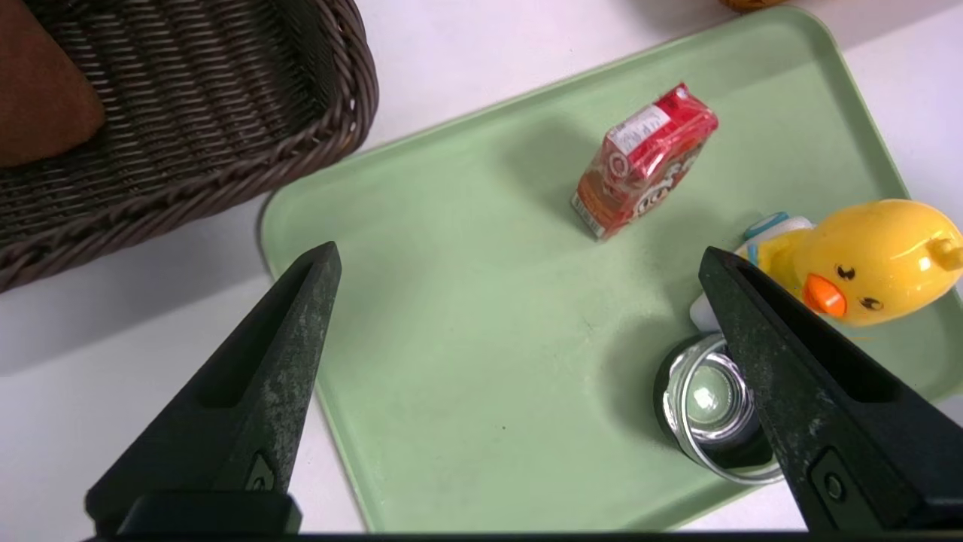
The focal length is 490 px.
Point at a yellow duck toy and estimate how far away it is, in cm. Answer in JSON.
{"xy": [867, 266], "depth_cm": 19.6}
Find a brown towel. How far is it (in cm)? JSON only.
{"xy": [51, 110], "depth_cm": 23.9}
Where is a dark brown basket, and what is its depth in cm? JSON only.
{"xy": [235, 83], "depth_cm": 29.2}
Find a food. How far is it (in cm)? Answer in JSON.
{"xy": [650, 149], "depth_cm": 21.3}
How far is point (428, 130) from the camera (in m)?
0.298
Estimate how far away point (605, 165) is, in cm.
23.0
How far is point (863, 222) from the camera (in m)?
0.201
